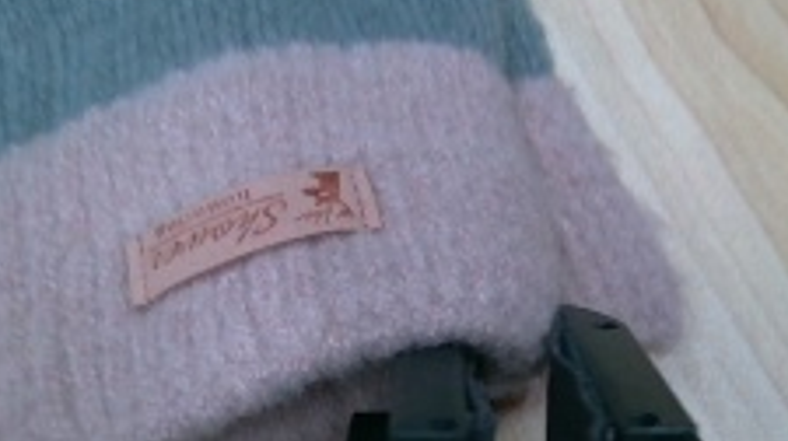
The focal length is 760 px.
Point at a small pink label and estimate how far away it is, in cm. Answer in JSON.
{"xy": [257, 236], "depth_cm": 9.4}
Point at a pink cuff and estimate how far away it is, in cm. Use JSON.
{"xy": [278, 299], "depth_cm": 9.1}
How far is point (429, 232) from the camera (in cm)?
9.4
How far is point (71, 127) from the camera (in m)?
0.107
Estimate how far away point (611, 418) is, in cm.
7.8
